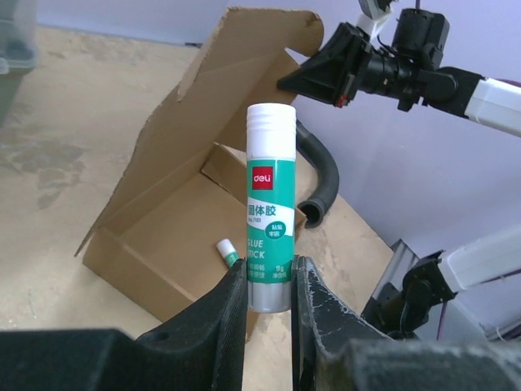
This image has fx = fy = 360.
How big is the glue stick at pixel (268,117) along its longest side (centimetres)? Estimated 7.7 cm.
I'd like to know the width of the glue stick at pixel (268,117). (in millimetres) It measures about 18 mm.
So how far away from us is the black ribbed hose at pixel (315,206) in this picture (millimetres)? I'd estimate 648 mm.
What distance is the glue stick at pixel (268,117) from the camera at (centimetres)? The glue stick at pixel (268,117) sits about 13.0 cm away.
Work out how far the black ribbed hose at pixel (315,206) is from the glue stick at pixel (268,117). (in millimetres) Roughly 522 mm in a straight line.
